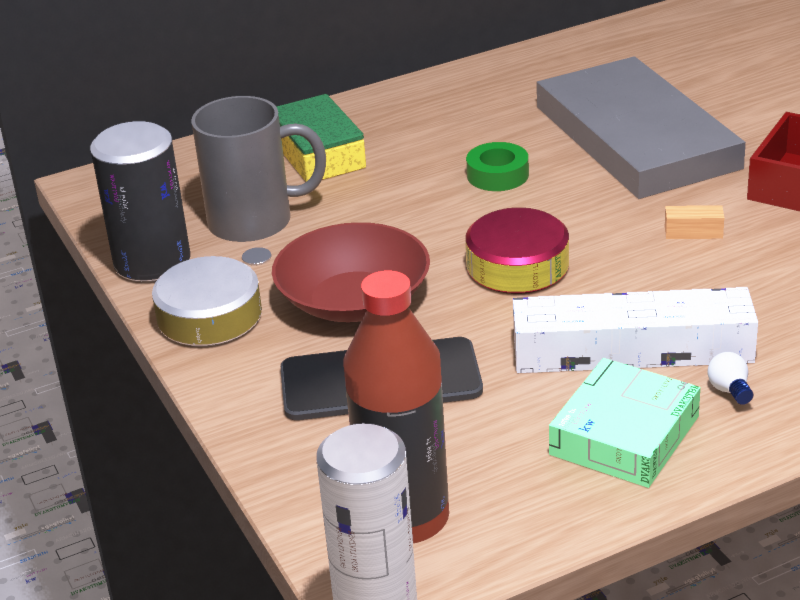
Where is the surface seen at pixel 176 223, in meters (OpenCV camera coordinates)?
(-0.186, -0.064, 1.319)

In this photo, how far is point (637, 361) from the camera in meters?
1.195

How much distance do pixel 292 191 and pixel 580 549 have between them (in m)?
0.483

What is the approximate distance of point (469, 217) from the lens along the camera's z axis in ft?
4.559

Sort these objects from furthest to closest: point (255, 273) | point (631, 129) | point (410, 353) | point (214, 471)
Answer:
point (631, 129)
point (255, 273)
point (214, 471)
point (410, 353)

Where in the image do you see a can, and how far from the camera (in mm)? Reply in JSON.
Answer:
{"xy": [517, 250], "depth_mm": 1278}

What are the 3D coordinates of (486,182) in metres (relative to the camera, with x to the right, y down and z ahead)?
(0.077, -0.105, 1.420)

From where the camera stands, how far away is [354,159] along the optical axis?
145.9cm

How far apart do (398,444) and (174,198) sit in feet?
1.472

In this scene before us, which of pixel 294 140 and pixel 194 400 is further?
pixel 294 140

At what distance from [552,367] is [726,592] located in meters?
0.866

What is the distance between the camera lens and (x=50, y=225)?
1.573m

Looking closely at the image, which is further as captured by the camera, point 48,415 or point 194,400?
point 48,415

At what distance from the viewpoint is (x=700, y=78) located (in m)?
1.576

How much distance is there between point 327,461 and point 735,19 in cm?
93.7

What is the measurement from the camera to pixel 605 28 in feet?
5.517

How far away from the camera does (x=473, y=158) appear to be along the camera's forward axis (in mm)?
1436

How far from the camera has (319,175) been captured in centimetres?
138.5
